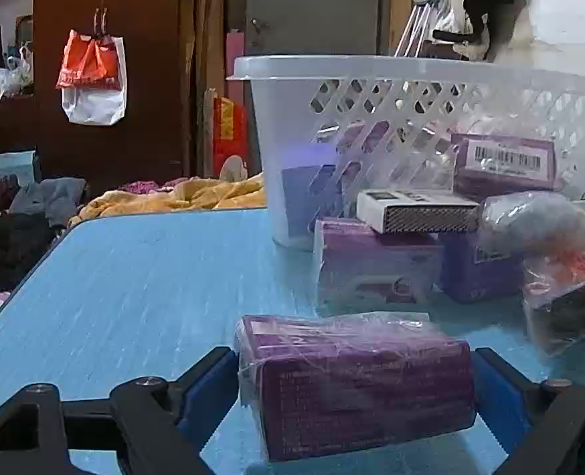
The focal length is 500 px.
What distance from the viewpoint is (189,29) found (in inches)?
94.26

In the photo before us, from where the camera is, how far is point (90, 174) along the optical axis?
7.892ft

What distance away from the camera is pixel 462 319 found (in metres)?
0.248

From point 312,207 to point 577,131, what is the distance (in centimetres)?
20.0

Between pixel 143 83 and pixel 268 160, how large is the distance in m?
2.231

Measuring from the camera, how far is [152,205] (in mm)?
1279

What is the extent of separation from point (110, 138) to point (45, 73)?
49.9cm

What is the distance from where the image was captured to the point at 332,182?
1.043ft

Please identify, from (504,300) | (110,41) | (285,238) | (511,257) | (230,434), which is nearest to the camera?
(230,434)

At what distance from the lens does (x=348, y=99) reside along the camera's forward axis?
293 millimetres

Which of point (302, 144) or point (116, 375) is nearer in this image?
point (116, 375)

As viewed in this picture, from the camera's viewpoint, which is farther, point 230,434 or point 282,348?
point 230,434

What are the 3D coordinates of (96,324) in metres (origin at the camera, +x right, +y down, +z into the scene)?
(-0.108, 0.046, 0.255)

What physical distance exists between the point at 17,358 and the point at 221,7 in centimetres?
270.5

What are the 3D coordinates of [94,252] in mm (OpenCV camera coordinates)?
(-148, 11, 351)

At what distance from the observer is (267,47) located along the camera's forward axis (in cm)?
262.3

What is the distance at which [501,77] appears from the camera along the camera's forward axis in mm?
282

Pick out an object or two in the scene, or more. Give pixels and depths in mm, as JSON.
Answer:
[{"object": "white basket", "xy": [420, 104], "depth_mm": 294}, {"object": "blue counter", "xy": [138, 291], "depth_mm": 291}, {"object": "purple box", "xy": [359, 385], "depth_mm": 123}]
